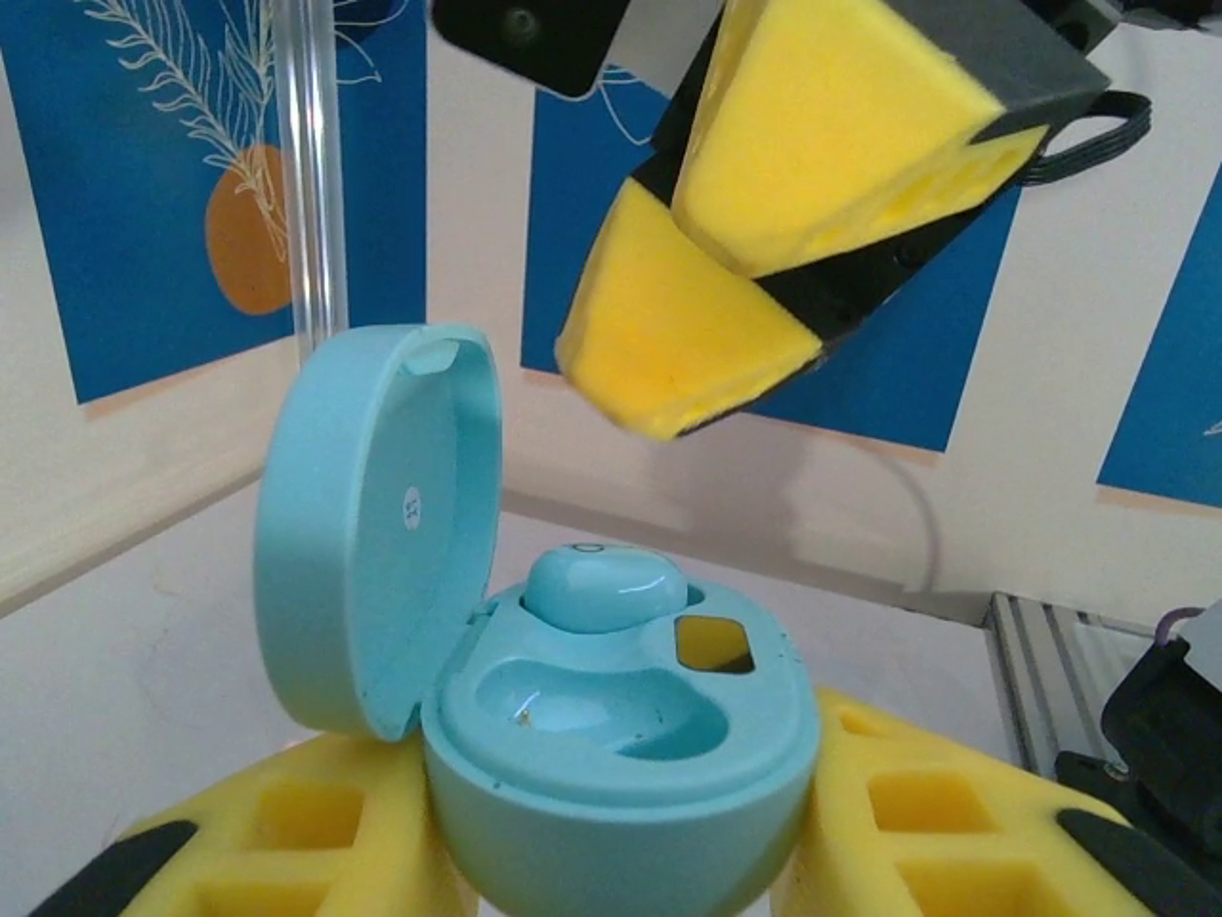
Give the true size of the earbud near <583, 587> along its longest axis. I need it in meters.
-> 0.020 m
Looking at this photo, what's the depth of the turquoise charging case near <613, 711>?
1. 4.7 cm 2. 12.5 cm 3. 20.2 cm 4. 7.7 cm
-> 4.
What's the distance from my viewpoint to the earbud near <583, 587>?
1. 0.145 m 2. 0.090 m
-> 2.
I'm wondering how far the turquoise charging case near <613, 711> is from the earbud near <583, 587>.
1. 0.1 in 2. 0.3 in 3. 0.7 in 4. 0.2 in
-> 3.
